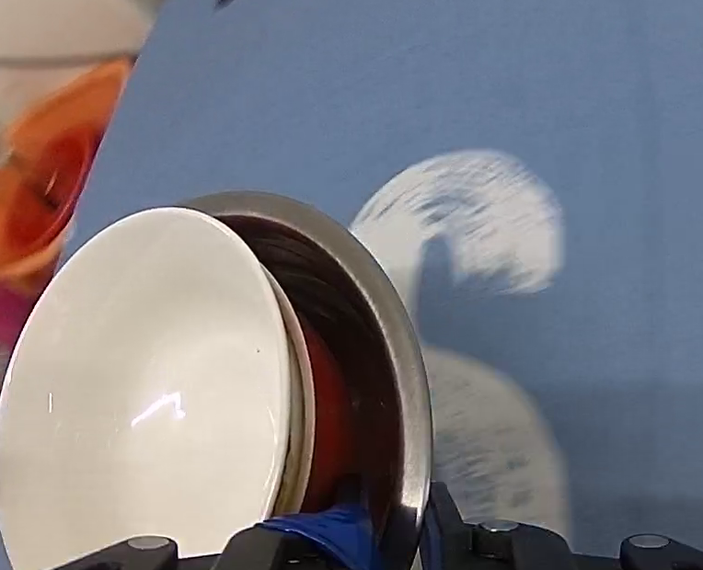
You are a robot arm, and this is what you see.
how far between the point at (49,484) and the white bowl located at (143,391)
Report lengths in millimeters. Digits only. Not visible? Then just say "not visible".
40
